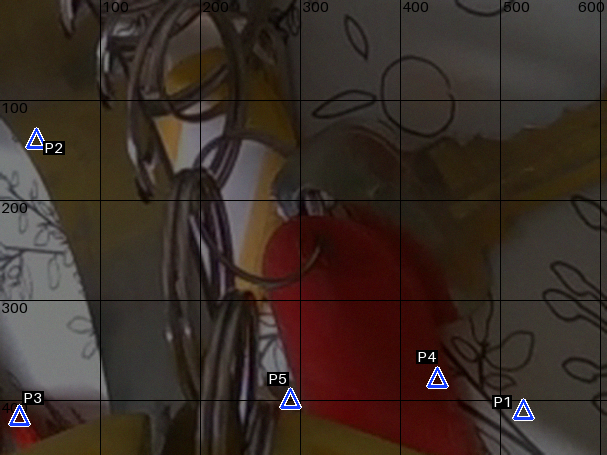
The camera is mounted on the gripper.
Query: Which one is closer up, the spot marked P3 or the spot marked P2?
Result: the spot marked P2
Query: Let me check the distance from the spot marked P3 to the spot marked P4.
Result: around 106 millimetres
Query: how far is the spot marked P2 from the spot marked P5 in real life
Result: around 47 millimetres
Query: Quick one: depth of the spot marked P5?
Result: around 116 millimetres
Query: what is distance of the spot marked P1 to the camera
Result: around 105 millimetres
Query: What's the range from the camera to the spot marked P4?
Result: around 103 millimetres
